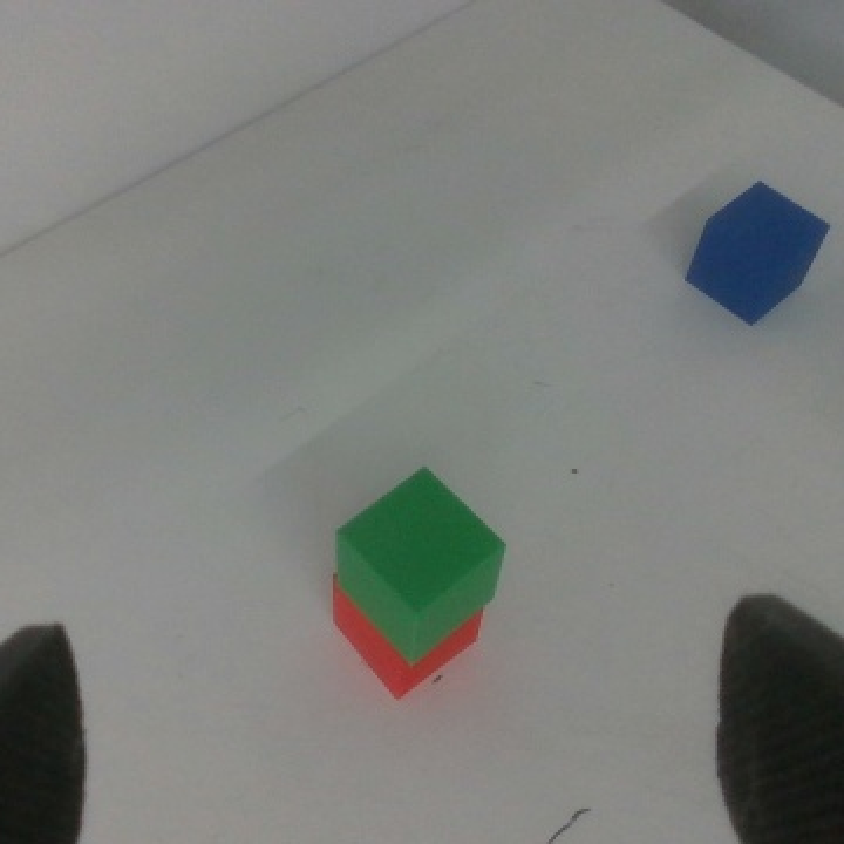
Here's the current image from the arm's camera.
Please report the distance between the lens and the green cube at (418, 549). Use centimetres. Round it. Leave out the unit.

42

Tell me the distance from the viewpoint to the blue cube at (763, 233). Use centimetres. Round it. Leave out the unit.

62

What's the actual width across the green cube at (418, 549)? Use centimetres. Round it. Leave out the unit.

6

